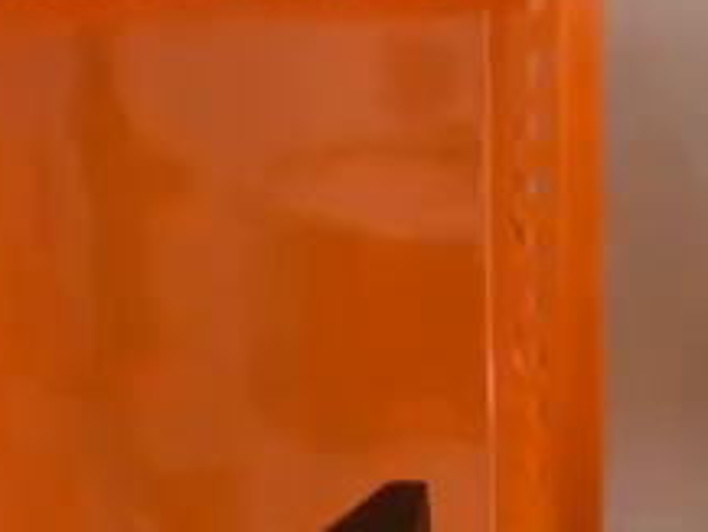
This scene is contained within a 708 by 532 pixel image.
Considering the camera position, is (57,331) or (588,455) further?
(57,331)

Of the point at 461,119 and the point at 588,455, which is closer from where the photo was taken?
the point at 588,455

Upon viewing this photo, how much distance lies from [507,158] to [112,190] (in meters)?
0.06

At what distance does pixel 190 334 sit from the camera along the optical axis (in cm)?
17.3

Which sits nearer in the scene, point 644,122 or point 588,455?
point 588,455

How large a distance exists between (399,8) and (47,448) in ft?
0.30

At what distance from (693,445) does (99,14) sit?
0.11 metres

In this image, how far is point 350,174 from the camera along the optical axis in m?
0.17

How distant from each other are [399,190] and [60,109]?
0.05 metres

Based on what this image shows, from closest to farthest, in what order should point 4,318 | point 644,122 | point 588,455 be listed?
point 588,455 → point 644,122 → point 4,318

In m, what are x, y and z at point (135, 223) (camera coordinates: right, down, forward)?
(-0.033, -0.006, 0.173)

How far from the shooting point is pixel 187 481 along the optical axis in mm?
176

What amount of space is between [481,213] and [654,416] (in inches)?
1.65

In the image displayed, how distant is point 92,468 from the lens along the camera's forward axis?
17.8 cm

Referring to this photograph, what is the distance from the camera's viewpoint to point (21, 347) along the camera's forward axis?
7.03 inches

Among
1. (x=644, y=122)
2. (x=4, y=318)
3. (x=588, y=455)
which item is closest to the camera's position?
(x=588, y=455)

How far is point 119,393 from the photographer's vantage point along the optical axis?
17.6 centimetres

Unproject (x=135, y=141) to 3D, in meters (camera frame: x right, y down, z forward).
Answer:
(-0.032, -0.019, 0.172)

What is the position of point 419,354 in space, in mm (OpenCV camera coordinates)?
(11, 14, 166)

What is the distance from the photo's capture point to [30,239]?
17.6cm

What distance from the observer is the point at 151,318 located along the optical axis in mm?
174

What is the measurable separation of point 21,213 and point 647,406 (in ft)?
0.34

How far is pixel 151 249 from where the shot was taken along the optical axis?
173mm
